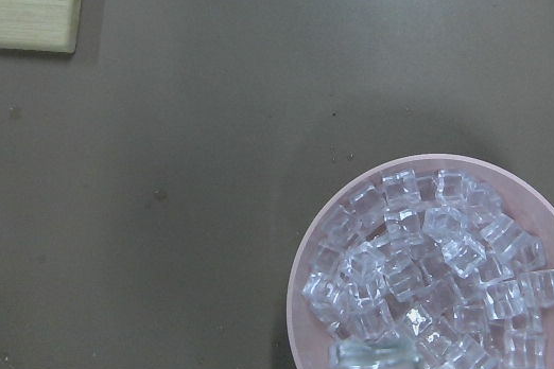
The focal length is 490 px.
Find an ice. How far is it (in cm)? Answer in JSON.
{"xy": [523, 347], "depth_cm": 34.3}
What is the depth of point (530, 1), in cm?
43.6
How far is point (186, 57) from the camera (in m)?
0.426
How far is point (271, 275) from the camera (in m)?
0.408
